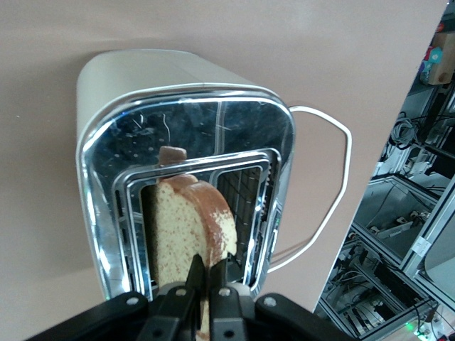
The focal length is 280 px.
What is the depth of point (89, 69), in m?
0.243
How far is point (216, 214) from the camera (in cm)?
14.0
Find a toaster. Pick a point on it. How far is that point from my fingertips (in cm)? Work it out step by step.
Where the fingertips would meet: pixel (211, 271), depth: about 16.4 cm
Toaster: pixel (146, 99), depth: about 14.9 cm
Ahead = object depth - fingertip depth = 14.9 - 16.4 = -1.5 cm
Right of the fingertips: about -3.4 cm
Down from the fingertips: about -9.9 cm
Straight-line distance = sqrt(ahead^2 + right^2 + down^2) = sqrt((-1.5)^2 + (-3.4)^2 + (-9.9)^2) = 10.6 cm
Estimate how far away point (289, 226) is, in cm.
57.7
